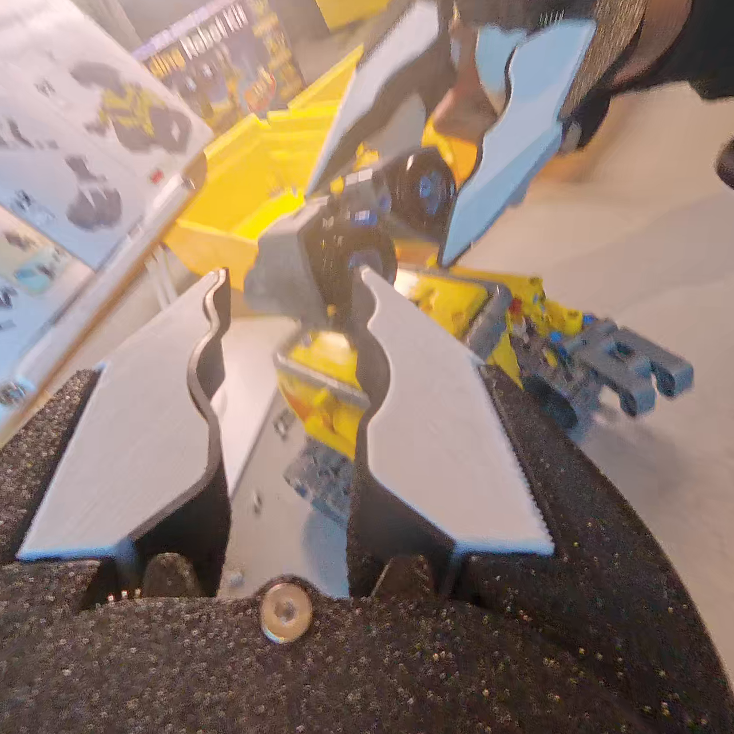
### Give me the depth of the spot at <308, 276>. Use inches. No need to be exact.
approx. 6 inches

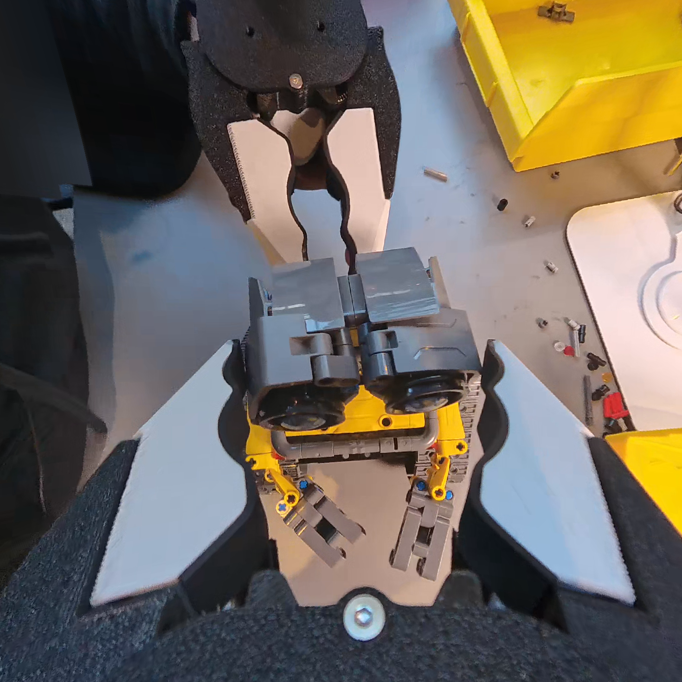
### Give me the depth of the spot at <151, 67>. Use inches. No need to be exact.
approx. 11 inches

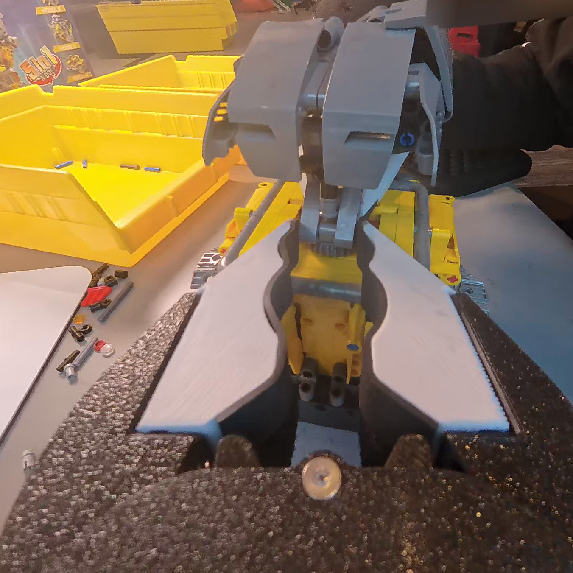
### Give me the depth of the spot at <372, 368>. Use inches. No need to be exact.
approx. 3 inches

